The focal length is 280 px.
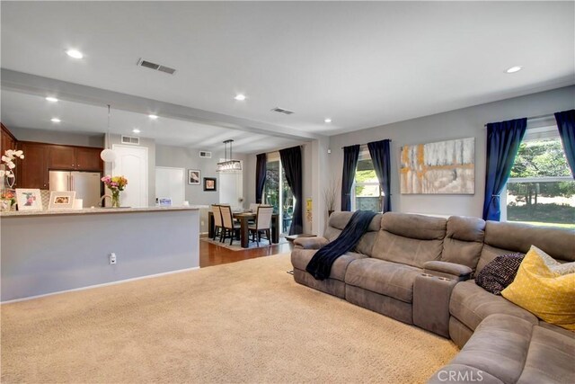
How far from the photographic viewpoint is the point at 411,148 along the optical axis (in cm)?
530

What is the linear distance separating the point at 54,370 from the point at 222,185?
7.54 m

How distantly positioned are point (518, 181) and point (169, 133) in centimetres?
688

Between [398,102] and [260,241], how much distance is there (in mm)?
4567

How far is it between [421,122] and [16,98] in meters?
6.69

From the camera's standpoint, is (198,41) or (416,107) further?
(416,107)

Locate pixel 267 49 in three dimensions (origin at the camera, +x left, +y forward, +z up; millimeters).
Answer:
(202, 2768, 1420)

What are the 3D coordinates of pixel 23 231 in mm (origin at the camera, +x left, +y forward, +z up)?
(3127, 3281, -469)

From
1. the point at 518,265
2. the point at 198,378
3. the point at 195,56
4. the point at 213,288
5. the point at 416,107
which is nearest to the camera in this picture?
the point at 198,378

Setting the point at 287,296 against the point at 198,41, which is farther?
the point at 287,296

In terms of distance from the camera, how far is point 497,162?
4.20 metres

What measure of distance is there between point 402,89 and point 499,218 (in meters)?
2.50

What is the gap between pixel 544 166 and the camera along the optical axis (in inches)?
158

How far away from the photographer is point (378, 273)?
9.46 feet

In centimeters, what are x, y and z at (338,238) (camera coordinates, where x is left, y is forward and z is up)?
(-72, 393, -66)

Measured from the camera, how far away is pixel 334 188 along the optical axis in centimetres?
677

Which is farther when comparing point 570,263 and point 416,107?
point 416,107

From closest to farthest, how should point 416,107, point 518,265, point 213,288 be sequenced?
point 518,265, point 213,288, point 416,107

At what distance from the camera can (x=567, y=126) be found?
3619 millimetres

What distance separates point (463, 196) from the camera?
4.67 m

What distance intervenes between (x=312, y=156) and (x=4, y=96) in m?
5.65

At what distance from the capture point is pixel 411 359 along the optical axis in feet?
6.79

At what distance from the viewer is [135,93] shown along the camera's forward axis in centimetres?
390
